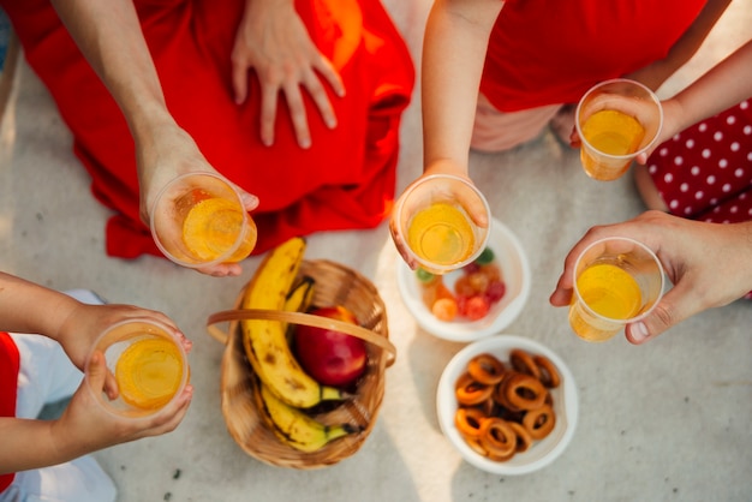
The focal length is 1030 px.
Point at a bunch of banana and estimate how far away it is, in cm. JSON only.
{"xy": [274, 332], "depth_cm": 97.1}
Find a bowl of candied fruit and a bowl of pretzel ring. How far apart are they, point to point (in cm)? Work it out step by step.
Bowl of candied fruit: pixel (471, 291), depth ≈ 105.4 cm
Bowl of pretzel ring: pixel (507, 405), depth ≈ 102.0 cm
Offset across the image ≈ 11.7 cm
Depth offset = 105.4 − 102.0 = 3.4 cm
Distance = √(offset across the image² + depth offset²) = √(11.7² + 3.4²) = 12.2 cm
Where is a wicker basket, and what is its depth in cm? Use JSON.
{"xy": [348, 411], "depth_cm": 98.9}
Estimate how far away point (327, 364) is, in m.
0.974
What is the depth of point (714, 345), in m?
1.096
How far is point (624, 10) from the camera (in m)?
0.927
